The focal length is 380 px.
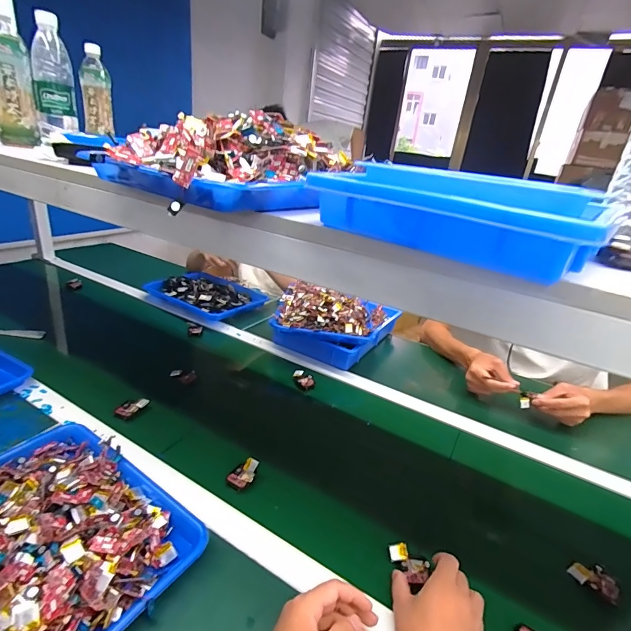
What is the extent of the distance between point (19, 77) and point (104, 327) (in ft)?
3.220

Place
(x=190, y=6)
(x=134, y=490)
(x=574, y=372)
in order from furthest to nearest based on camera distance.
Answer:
(x=190, y=6)
(x=574, y=372)
(x=134, y=490)

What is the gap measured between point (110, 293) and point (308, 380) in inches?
34.76

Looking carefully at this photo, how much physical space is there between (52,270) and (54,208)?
0.213m

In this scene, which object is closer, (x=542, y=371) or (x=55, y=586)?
(x=55, y=586)

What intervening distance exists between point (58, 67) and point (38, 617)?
81.6cm

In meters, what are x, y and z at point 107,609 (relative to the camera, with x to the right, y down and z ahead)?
(-0.215, 0.304, 0.393)

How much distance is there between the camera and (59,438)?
1.923 ft

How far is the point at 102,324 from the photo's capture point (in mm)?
1436

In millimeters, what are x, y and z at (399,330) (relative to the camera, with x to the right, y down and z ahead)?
(559, 103, 2535)

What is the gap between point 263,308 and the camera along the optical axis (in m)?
1.147

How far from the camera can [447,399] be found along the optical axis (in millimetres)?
877

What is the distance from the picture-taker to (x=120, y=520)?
463mm

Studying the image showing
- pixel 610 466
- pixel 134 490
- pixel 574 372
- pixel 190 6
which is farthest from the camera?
pixel 190 6

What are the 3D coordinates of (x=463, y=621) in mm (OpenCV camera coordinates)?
(148, 306, 380)

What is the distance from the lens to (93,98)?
0.836m

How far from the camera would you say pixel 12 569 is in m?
0.381

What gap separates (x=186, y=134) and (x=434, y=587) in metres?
0.532

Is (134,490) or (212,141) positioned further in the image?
(134,490)

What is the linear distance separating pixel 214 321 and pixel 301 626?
0.769 meters

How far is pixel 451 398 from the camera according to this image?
877mm

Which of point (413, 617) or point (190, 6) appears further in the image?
point (190, 6)

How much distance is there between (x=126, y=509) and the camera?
1.588 feet
